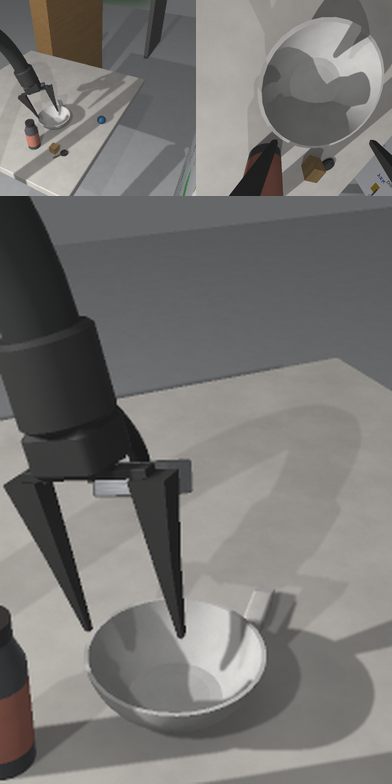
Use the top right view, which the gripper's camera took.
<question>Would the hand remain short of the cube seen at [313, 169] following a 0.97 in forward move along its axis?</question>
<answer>Yes.</answer>
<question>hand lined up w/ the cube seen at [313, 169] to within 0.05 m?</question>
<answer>No.</answer>
